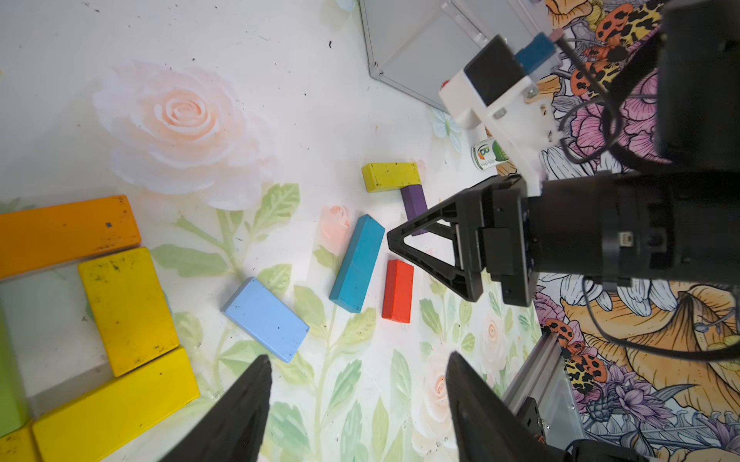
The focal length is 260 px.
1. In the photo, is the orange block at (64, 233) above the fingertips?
Yes.
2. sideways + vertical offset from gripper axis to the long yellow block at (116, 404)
Roughly 12.7 centimeters left and 5.0 centimeters down.
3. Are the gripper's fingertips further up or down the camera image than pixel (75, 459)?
In the camera image, the gripper's fingertips appear further up.
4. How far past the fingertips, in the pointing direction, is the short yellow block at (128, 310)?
4.6 centimeters more.
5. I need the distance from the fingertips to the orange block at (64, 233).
Roughly 16.7 centimeters.
